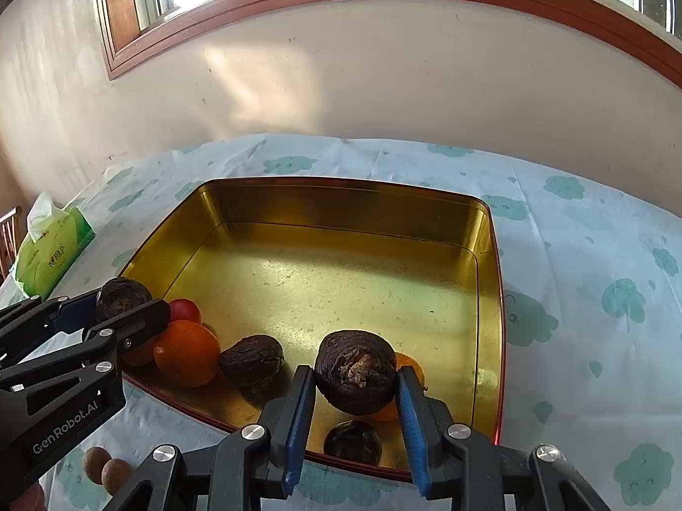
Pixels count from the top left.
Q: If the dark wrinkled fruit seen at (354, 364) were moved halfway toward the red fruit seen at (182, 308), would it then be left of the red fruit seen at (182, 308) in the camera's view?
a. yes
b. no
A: b. no
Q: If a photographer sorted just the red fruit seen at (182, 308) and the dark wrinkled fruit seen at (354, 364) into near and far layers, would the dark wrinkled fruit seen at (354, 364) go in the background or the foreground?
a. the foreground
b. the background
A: a. the foreground
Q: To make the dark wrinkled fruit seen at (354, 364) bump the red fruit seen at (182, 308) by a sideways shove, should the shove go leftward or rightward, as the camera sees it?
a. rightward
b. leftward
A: b. leftward
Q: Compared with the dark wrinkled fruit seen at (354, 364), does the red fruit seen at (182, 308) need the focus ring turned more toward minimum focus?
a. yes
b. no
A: b. no
